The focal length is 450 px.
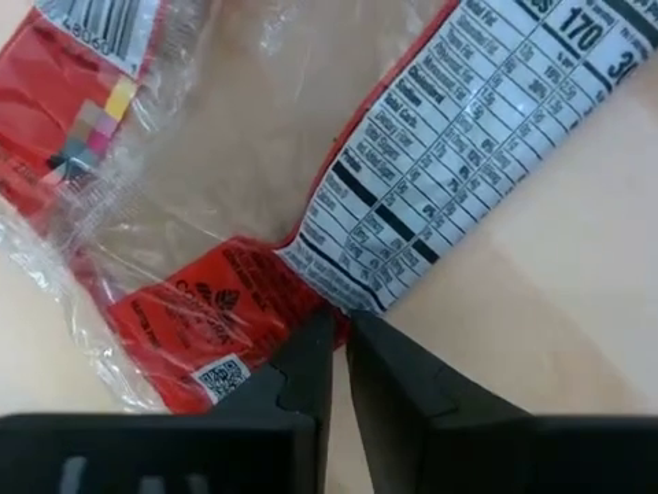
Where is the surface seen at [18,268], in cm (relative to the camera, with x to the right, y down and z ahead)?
(-8.2, 0.6, 11.3)

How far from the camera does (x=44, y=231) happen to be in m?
0.106

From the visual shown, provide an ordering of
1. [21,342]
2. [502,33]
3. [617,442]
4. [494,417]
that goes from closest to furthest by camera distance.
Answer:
[617,442] → [494,417] → [502,33] → [21,342]

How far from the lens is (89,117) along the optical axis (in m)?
0.102

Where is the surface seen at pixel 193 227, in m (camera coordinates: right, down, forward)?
(-0.034, -0.005, 0.109)

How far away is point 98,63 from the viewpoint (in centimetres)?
10.1

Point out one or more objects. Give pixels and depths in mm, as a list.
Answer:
- nutrition label (416, 162): 97 mm

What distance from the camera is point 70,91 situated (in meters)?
0.101

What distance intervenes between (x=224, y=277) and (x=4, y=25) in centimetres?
9.1

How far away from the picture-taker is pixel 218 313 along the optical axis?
106 mm

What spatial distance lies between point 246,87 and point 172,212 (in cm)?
3.6

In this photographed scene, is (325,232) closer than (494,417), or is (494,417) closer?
(494,417)

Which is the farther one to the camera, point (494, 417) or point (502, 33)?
point (502, 33)

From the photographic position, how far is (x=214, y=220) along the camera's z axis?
0.109 meters

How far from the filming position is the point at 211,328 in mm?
106

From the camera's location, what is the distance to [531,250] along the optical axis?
0.105 meters

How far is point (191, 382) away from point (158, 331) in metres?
0.015

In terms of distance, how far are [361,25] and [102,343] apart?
101mm
